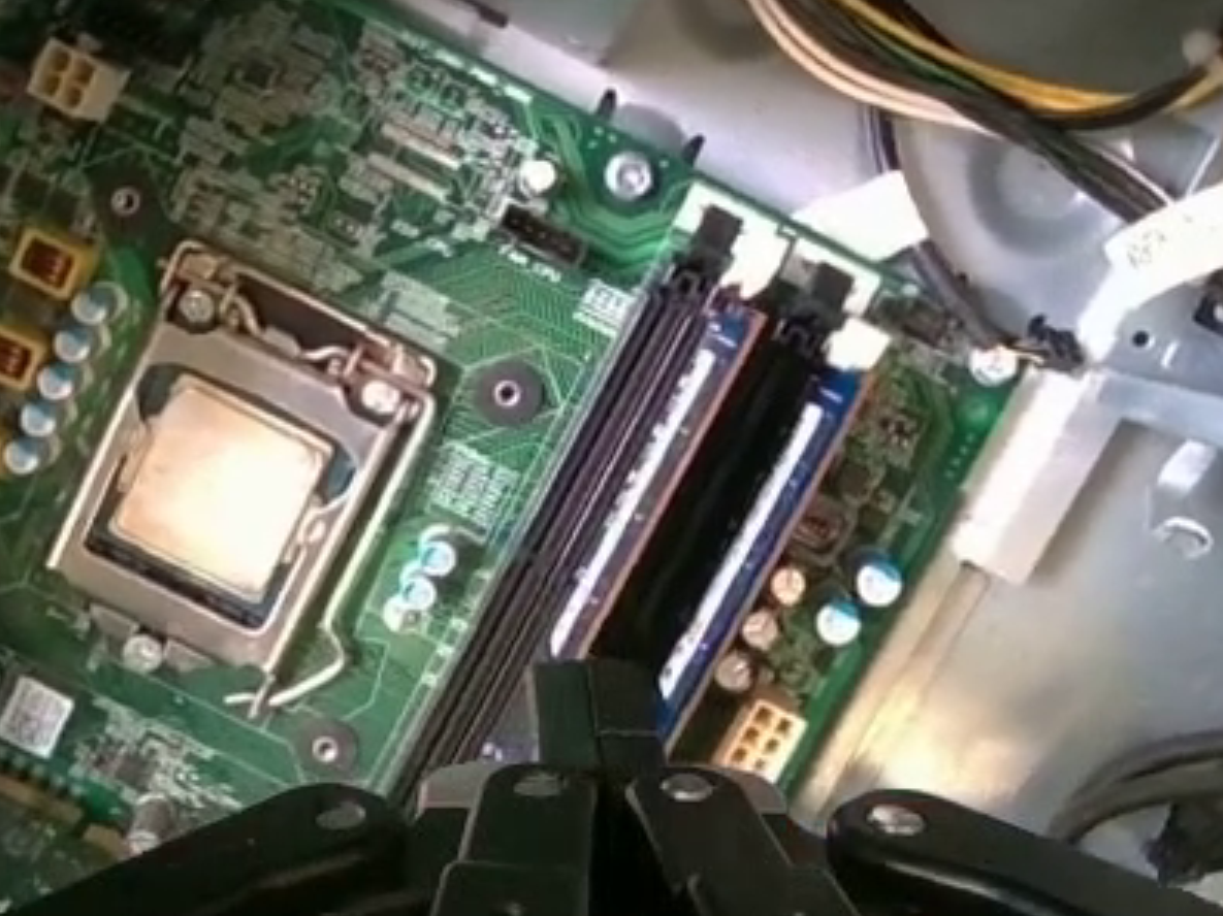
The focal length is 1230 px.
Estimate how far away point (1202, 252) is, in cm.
18.9
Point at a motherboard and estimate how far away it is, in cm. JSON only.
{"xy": [174, 375], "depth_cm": 21.5}
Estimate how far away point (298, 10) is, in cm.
21.0
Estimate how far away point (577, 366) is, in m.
0.22
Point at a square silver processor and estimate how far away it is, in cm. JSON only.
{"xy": [274, 422], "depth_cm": 21.5}
